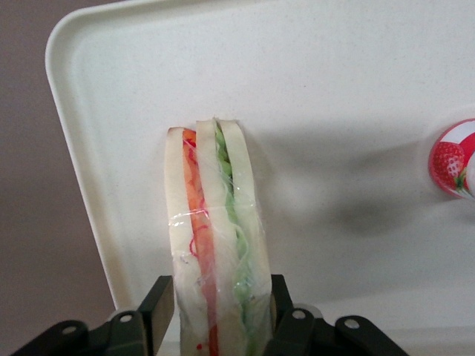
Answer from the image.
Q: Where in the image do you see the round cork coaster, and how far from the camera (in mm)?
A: No round cork coaster in view.
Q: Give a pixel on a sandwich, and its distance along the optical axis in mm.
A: [216, 245], 129 mm
